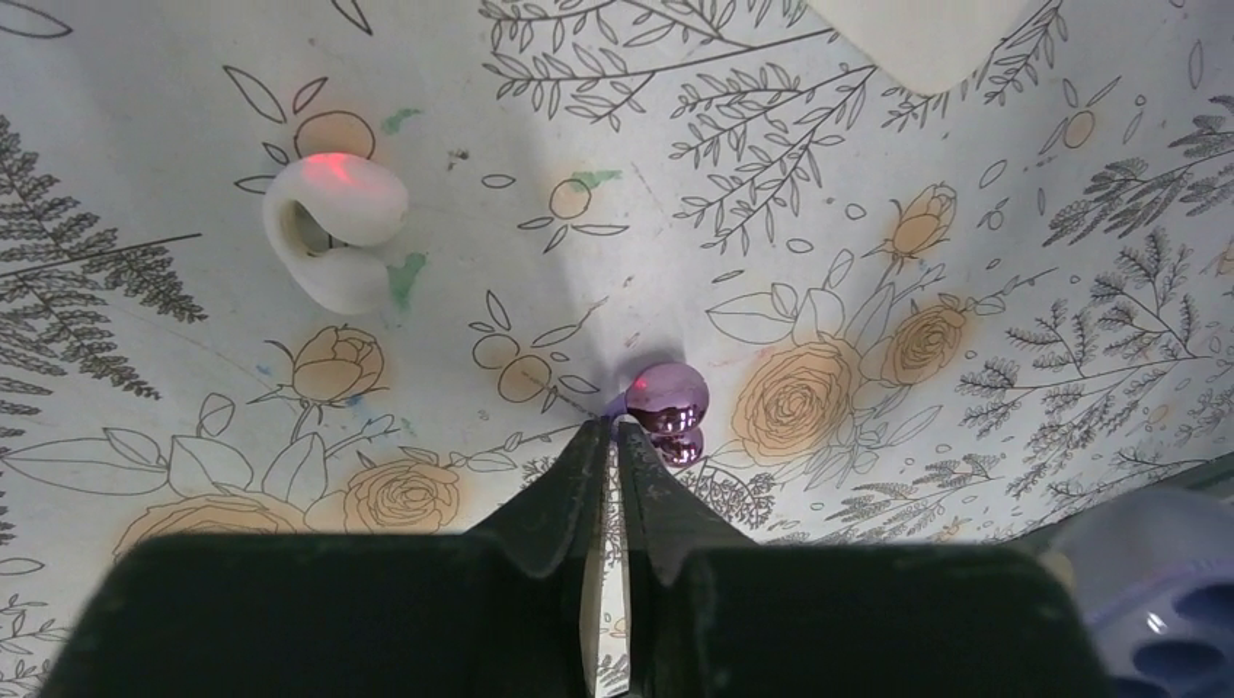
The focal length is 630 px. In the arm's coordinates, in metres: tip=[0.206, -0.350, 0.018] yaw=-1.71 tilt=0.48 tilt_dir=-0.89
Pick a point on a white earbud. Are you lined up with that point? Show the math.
White earbud: at (348, 192)
Going straight down, the gripper lands at: (602, 419)
Offset right in the picture ≈ -0.046 m
Offset up in the picture ≈ 0.064 m
Picture right, in the arm's axes = (cos(yaw), sin(yaw)) = (cos(-1.71), sin(-1.71)) = (-0.139, -0.990)
Picture up, in the arm's axes = (-sin(yaw), cos(yaw)) = (0.990, -0.139)
Move = offset right * picture right + offset up * picture up = -0.046 * (-0.139, -0.990) + 0.064 * (0.990, -0.139) = (0.070, 0.037) m
New position = tip + move = (0.206, -0.350) + (0.070, 0.037) = (0.276, -0.313) m
Distance to move = sqrt(0.070^2 + 0.037^2) = 0.079 m
Lined up (within 0.02 m)? 0.079 >= 0.02, so no
